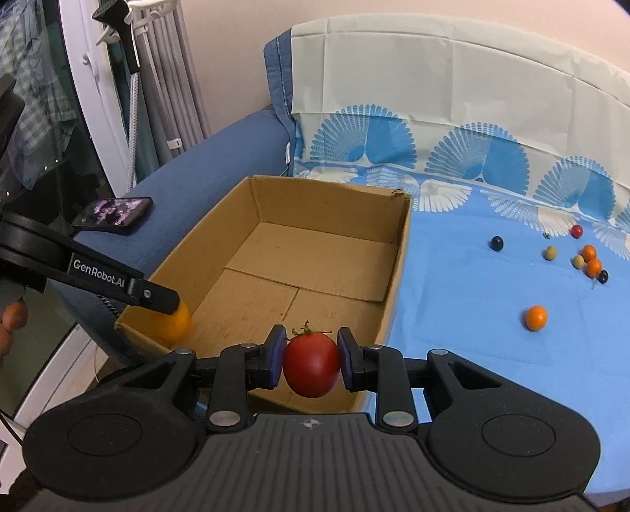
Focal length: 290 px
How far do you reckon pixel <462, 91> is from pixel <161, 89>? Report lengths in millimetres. About 838 mm
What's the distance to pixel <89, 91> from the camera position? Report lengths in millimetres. About 715 mm
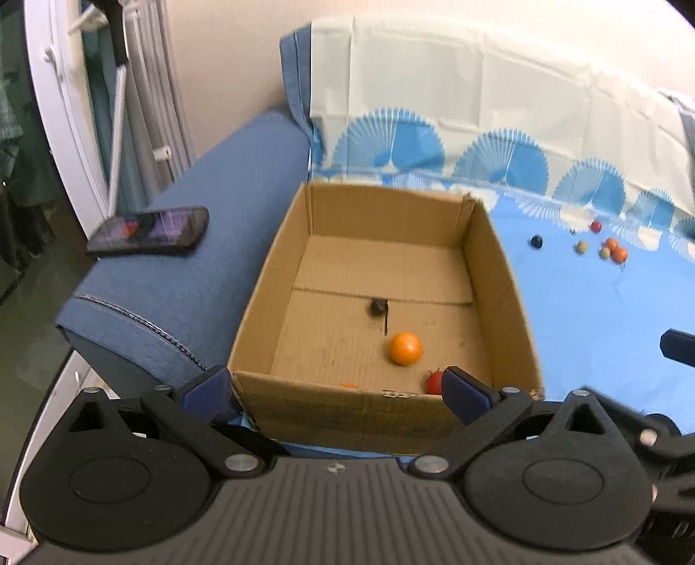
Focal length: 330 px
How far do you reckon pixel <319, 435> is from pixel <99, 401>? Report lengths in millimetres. About 268 mm
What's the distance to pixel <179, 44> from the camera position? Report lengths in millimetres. About 707 mm
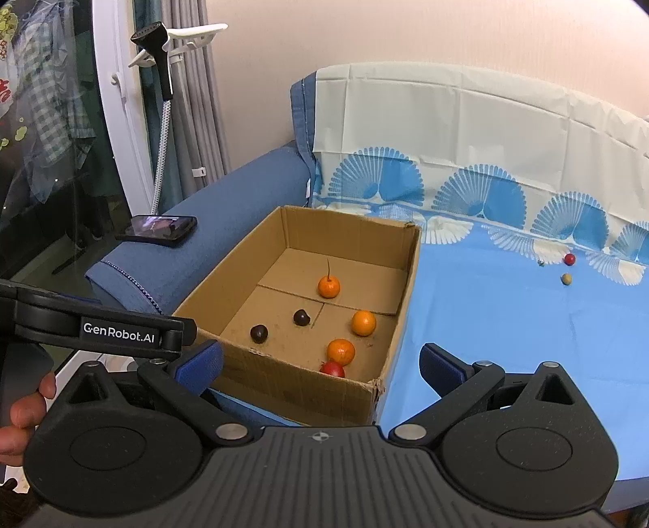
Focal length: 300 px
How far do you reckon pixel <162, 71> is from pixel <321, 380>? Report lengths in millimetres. About 920 mm
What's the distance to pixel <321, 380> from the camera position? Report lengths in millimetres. About 298 mm
